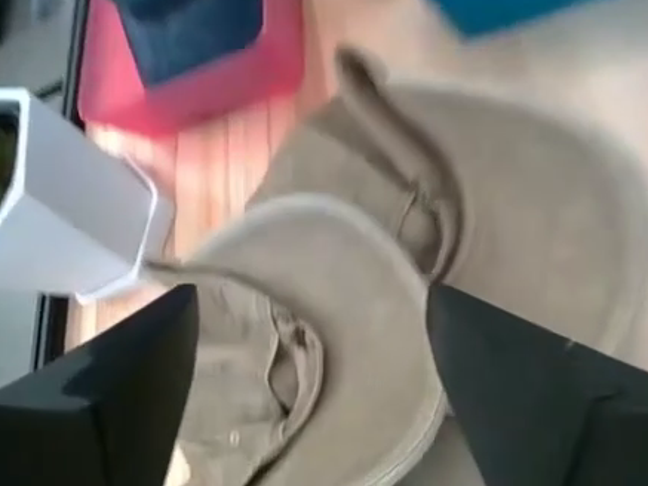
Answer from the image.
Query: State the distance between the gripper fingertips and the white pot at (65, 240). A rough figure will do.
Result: 261 mm
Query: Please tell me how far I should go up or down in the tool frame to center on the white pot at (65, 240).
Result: down: 65 mm
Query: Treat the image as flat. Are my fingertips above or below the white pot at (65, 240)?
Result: below
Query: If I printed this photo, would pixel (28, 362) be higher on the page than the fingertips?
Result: no
